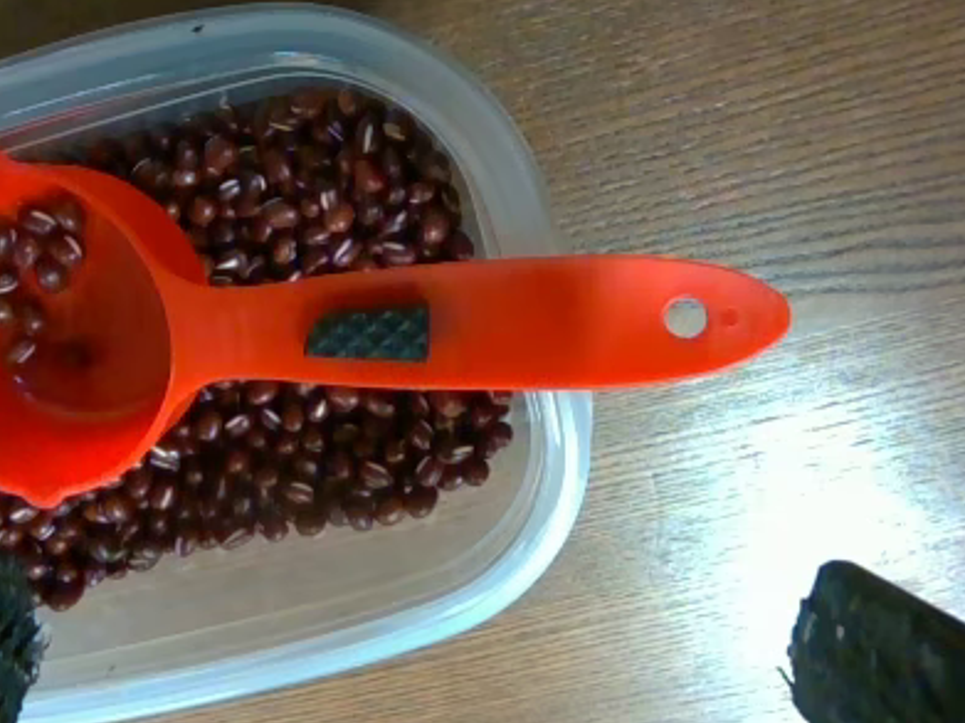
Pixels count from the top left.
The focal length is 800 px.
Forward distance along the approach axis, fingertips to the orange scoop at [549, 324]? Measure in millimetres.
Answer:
40 millimetres or so.
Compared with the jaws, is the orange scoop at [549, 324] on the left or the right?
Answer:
Looks like right.
